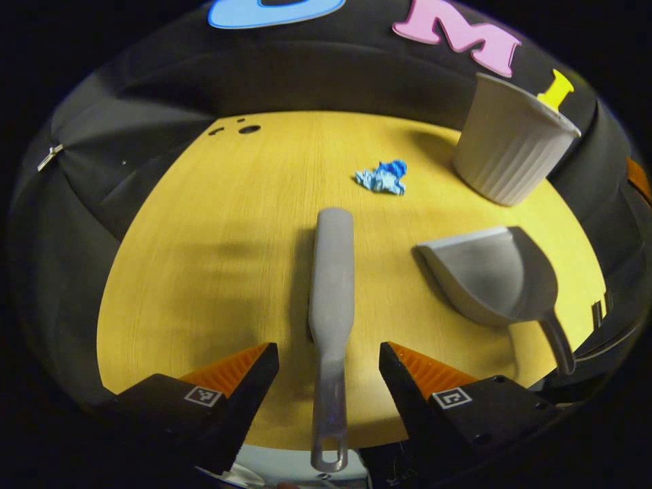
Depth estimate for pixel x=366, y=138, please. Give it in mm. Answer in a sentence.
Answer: It's 394 millimeters away.
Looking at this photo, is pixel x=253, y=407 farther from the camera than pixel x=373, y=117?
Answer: no
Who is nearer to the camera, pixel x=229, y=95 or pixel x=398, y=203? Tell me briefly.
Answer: Pixel x=398, y=203, by the look of it.
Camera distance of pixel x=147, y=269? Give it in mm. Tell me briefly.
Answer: Roughly 214 millimeters from the viewpoint.
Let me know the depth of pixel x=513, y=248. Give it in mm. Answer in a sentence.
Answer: It's about 239 millimeters away.
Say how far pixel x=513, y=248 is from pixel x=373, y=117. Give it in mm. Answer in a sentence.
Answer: My estimate is 478 millimeters.
